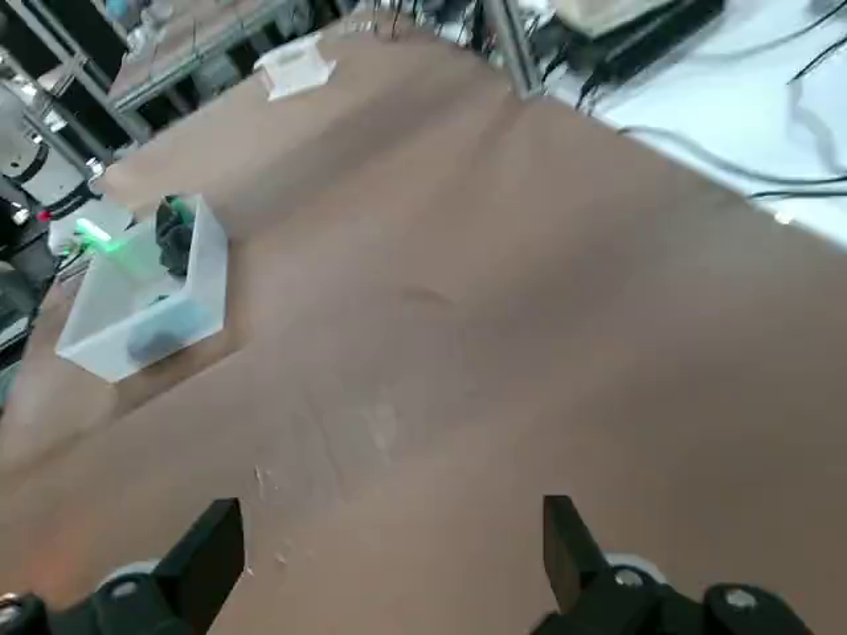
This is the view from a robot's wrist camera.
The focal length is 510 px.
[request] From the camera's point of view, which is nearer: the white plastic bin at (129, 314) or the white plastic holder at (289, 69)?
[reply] the white plastic bin
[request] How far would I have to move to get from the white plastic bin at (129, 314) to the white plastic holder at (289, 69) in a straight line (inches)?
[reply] 33 in
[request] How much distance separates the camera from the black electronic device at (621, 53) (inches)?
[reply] 31 in
